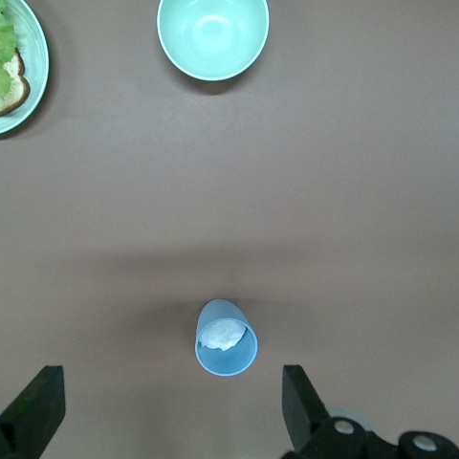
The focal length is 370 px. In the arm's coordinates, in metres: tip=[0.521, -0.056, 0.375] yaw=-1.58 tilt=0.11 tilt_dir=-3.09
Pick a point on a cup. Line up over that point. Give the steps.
Cup: pixel (229, 362)
Spot straight below the gripper: (189, 223)
Error right in the image ≈ 0.053 m
Error up in the image ≈ -0.179 m
Image right, in the arm's axes = (cos(yaw), sin(yaw)) = (cos(-1.58), sin(-1.58)) = (-0.009, -1.000)
Image up, in the arm's axes = (-sin(yaw), cos(yaw)) = (1.000, -0.009)
Move = error right × image right + error up × image up = 0.053 × (-0.009, -1.000) + (-0.179) × (1.000, -0.009) = (-0.179, -0.051) m
New position = tip + move = (0.521, -0.056) + (-0.179, -0.051) = (0.342, -0.107) m
Distance to move = √((-0.179)² + (-0.051)²) = 0.186 m
Lined up before the move (within 0.02 m)? 0.186 ≥ 0.02, so no
